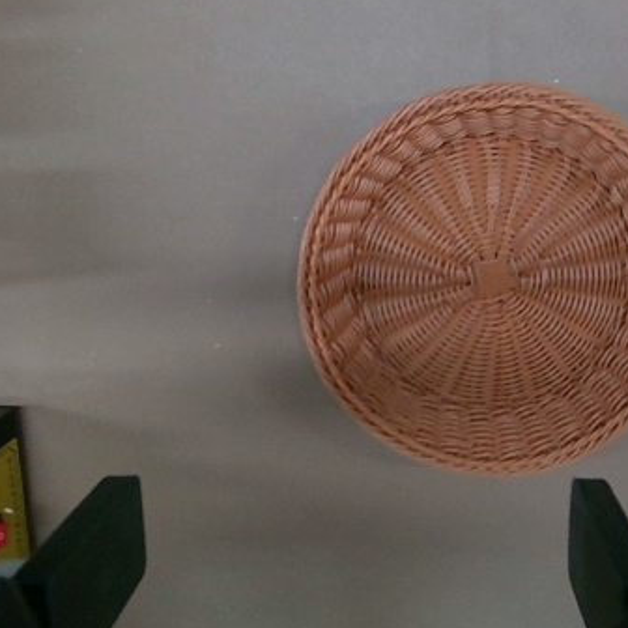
Do you know how far the fingertips are from the basket at pixel <498, 277>?
Options: 108.4 centimeters | 41.8 centimeters | 174.7 centimeters | 67.3 centimeters
Answer: 41.8 centimeters
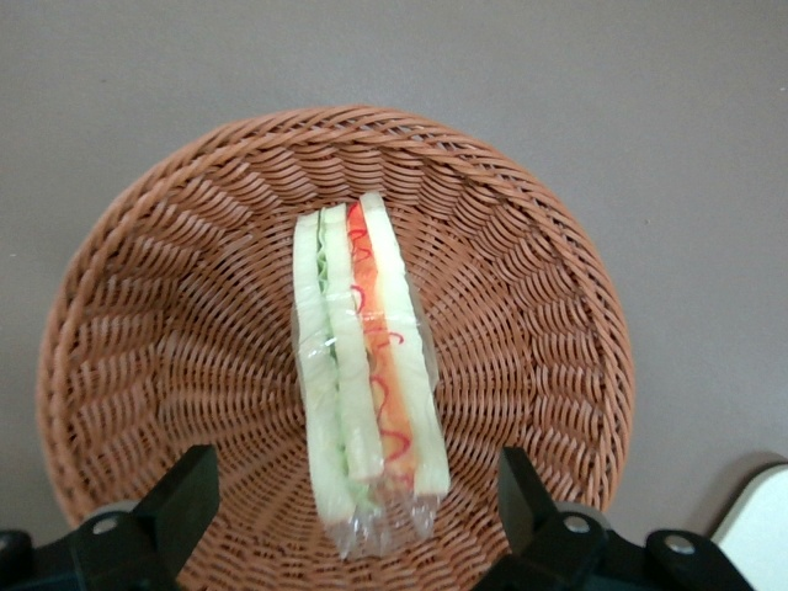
Do you know how far the fingertips are from the sandwich at pixel <363, 376>?
Options: 1.9 centimeters | 7.0 centimeters | 2.9 centimeters | 4.5 centimeters
Answer: 2.9 centimeters
